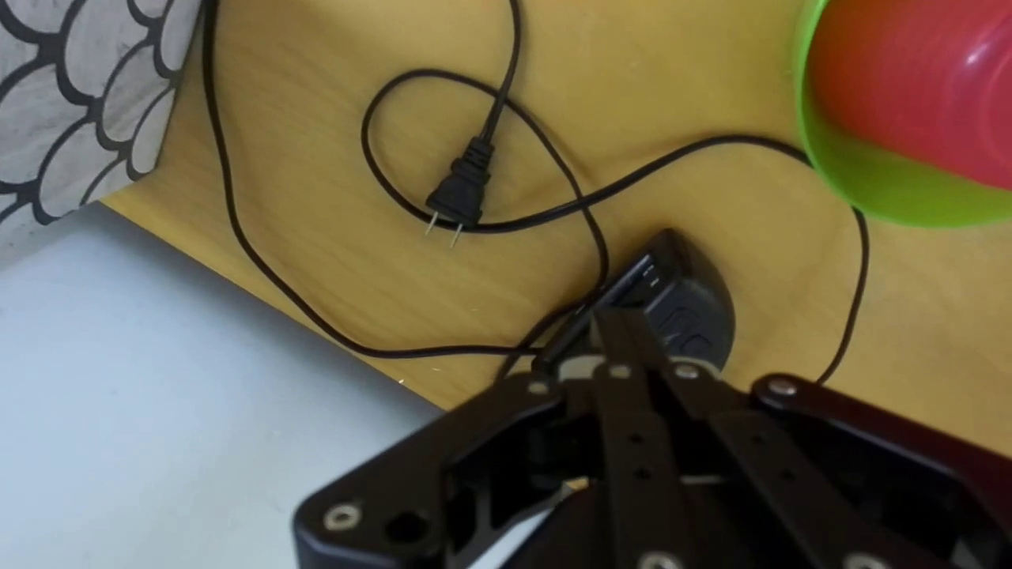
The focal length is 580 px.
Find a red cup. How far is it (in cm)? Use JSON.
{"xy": [911, 56], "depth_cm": 17.0}
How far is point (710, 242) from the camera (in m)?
0.272
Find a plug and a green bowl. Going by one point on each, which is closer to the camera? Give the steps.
Plug: pixel (455, 200), depth ≈ 25.8 cm
Green bowl: pixel (897, 188), depth ≈ 22.1 cm
Compare the depths: 22.1 < 25.8
Answer: green bowl
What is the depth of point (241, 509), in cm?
27.1
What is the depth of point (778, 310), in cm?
28.7
